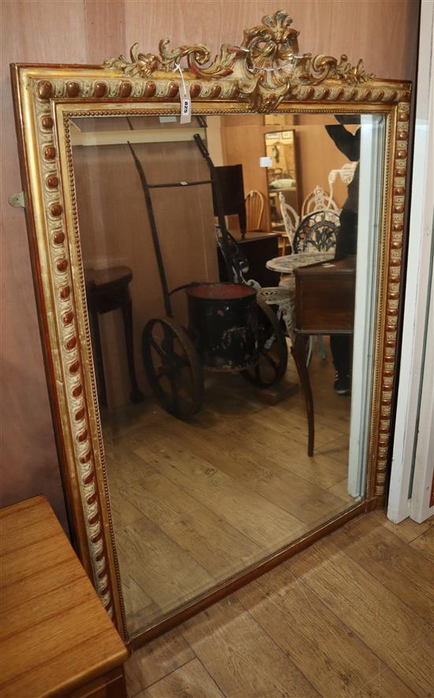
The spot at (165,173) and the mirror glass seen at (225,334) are 0.44 metres apart.
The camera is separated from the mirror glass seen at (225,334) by 2.16 metres.
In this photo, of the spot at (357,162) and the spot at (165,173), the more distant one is the spot at (357,162).
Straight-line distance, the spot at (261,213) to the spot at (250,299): 0.22 metres.
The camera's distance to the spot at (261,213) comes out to 2.13 metres.
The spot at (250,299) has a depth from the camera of 2.19 metres.
